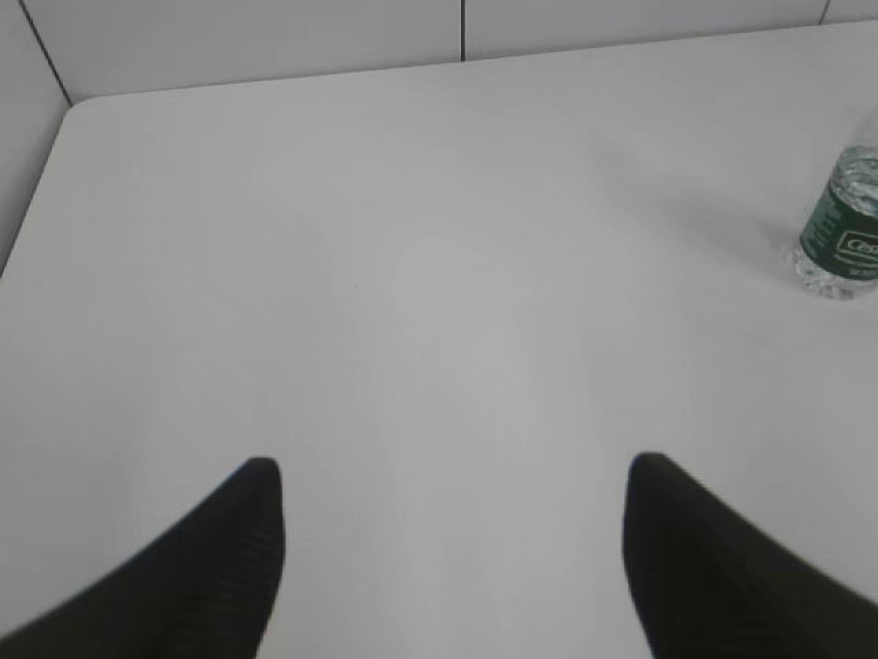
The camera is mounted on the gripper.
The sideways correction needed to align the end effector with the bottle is 25.3 centimetres right.
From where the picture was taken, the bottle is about 44.1 centimetres away.
